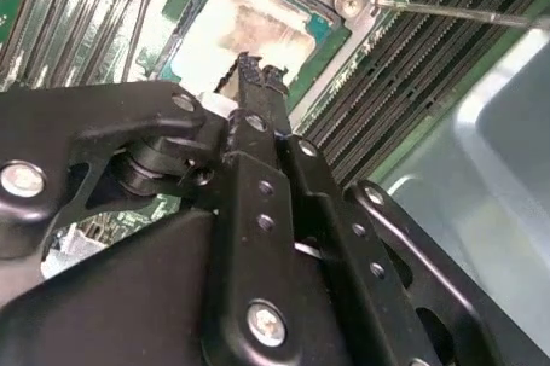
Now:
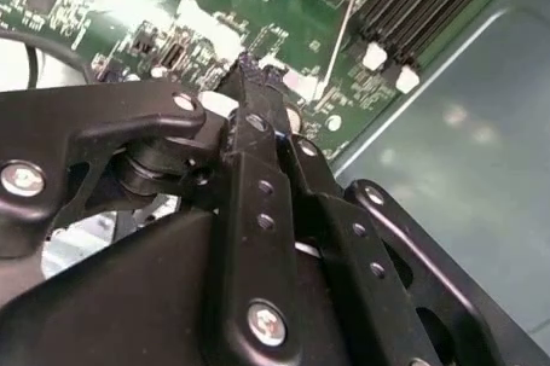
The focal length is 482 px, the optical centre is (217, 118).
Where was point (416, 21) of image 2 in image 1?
hidden
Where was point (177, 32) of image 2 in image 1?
hidden
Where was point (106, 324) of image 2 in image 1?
on the gripper
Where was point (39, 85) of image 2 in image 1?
out of view
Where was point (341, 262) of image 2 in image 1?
on the gripper
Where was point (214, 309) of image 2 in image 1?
on the gripper
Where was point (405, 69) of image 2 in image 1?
hidden
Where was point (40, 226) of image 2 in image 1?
on the gripper
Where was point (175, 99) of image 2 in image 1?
on the gripper
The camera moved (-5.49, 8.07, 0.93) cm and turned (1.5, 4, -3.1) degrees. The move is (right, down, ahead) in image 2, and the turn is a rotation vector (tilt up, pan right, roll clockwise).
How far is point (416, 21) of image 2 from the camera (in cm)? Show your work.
Same point in image 1: hidden, so can't triangulate
Depth by eye ~ 21.0 cm
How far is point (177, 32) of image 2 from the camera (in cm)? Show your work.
Same point in image 1: hidden, so can't triangulate
Depth by eye ~ 21.3 cm
